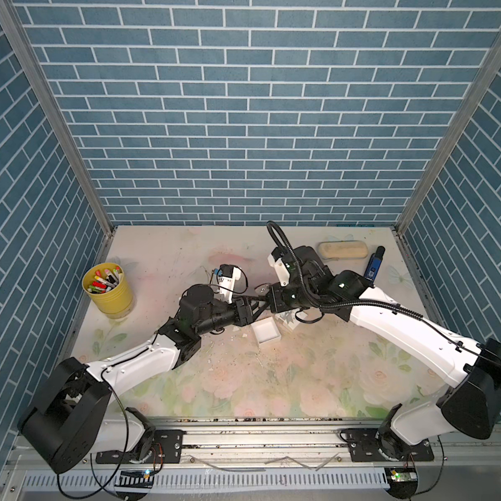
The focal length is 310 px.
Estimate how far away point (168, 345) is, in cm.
59.7
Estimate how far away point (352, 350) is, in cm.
92.1
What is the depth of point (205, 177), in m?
1.092
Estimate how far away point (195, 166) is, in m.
1.054
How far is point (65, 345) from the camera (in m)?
0.975
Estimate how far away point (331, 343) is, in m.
0.936
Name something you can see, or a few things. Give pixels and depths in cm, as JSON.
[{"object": "aluminium base rail", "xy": [221, 450], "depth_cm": 75.5}, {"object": "yellow cup", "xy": [117, 302], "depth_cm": 89.5}]
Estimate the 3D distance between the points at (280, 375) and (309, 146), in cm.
71.6
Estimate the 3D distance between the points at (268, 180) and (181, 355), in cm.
70.7
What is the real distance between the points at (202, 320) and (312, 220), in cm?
76.0
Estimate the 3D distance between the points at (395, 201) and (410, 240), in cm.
17.7
